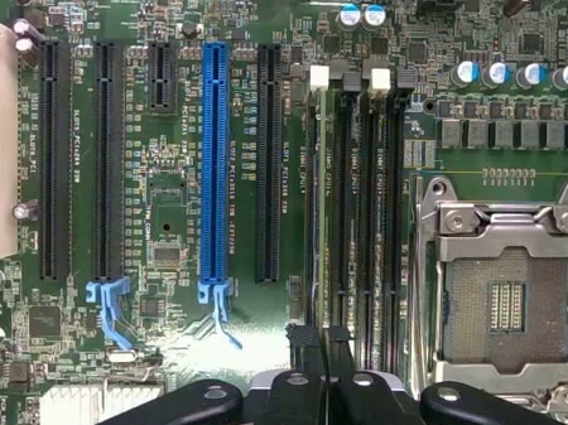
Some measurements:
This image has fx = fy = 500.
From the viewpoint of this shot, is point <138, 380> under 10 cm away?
no
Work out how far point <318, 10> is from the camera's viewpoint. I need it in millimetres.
190
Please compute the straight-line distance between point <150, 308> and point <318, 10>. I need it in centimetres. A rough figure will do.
13
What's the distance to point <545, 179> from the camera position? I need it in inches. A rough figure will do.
8
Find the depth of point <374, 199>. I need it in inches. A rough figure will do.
8
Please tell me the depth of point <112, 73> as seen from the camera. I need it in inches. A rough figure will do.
7
